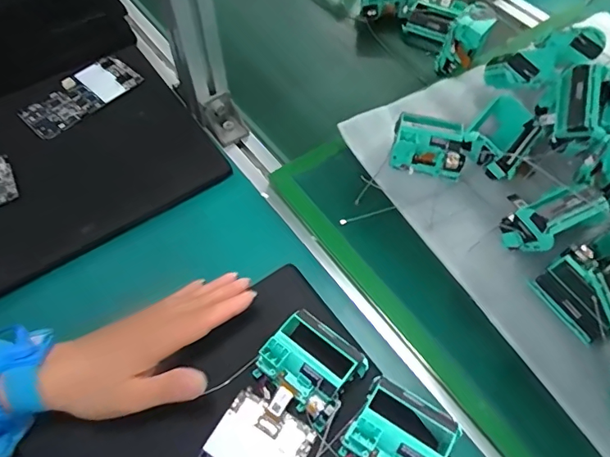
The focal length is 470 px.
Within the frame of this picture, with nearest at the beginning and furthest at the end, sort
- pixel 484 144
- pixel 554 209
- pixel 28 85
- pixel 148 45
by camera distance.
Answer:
pixel 554 209, pixel 484 144, pixel 28 85, pixel 148 45

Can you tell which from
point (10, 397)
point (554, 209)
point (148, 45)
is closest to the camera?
point (10, 397)

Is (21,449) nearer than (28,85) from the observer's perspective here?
Yes

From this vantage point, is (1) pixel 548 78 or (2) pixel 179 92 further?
(2) pixel 179 92

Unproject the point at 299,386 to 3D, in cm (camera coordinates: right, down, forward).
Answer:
(-0.4, 11.8, 35.0)

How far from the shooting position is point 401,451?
316 mm

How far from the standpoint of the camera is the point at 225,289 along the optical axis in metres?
0.401

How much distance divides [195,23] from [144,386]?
12.71 inches

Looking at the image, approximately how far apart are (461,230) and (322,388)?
0.664 feet

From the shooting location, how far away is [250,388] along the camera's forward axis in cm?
36.2

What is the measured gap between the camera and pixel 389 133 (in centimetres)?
50.5

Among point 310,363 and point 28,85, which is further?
point 28,85

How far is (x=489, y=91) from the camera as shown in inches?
21.35

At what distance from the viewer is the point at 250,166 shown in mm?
527

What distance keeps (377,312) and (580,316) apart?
6.41 inches

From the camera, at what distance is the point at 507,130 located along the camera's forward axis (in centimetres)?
48.9

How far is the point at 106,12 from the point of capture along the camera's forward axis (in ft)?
1.780

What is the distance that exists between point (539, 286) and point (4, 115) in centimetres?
57.2

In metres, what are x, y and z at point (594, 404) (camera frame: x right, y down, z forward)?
(0.248, 0.151, 0.402)

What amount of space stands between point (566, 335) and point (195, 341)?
31.8 cm

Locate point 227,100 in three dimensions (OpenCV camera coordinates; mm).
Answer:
(-84, -139, 511)

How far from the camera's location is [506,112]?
48.2 cm

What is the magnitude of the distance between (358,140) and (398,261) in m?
0.143
